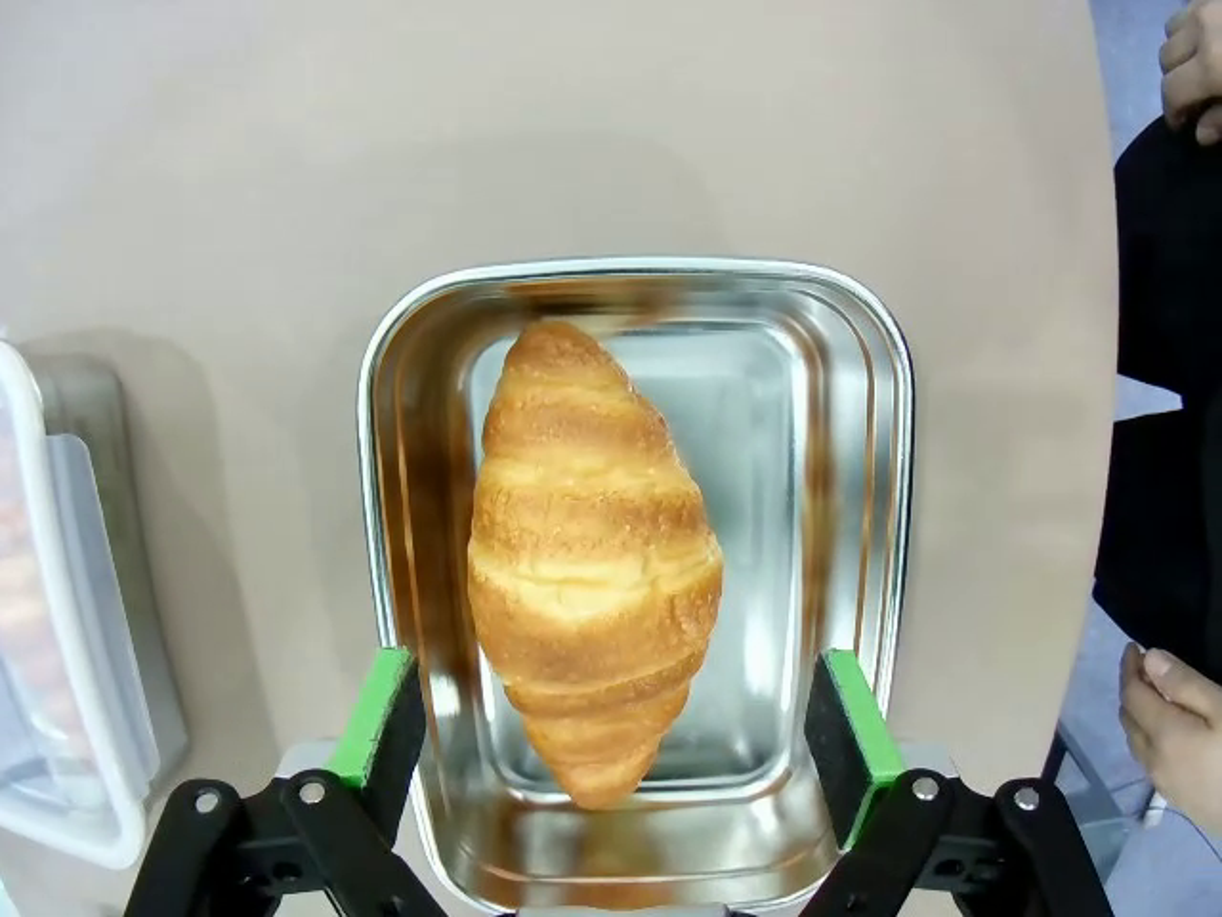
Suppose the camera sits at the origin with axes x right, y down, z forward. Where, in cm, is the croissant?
(-0.5, 1.9, 16.2)

